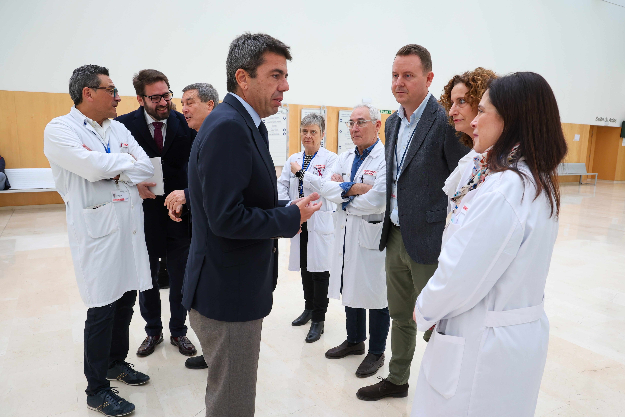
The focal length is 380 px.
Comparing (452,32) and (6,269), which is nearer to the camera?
(6,269)

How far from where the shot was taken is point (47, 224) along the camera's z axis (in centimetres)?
673

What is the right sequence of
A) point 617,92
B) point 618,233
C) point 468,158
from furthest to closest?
point 617,92, point 618,233, point 468,158

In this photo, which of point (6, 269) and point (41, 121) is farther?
point (41, 121)

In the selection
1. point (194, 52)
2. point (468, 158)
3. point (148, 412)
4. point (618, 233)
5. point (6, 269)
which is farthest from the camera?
point (194, 52)

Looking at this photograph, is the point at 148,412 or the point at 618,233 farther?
the point at 618,233

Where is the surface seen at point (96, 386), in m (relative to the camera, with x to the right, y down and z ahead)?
(-1.25, 1.03, 2.20)

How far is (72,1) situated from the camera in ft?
24.7

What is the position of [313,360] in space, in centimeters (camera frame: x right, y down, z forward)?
(0, 113, 283)

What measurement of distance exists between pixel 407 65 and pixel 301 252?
1.92m

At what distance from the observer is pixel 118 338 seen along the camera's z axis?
250 centimetres

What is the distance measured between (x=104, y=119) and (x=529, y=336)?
253 centimetres

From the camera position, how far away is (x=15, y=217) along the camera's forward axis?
7184 mm

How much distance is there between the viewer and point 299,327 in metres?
3.38

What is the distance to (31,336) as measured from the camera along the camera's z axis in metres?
3.04

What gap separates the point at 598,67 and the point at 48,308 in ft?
64.6

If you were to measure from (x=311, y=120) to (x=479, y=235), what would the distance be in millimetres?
2595

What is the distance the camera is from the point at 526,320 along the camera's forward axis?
121 centimetres

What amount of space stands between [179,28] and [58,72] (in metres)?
2.62

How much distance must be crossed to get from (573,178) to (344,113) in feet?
38.2

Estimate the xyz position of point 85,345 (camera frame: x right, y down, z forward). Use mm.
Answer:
(-1290, 776, 2152)

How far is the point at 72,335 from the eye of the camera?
308 centimetres

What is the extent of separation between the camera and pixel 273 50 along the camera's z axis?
1.47m
